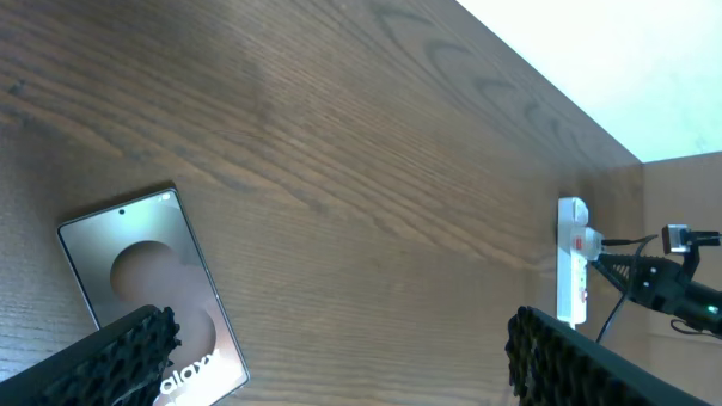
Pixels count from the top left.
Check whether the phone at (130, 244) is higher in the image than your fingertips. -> yes
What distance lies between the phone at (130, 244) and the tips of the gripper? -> 22.7 cm
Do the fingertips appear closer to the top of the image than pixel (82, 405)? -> yes
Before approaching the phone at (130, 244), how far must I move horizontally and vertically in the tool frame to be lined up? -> 14.7 cm to the left, then 7.9 cm down
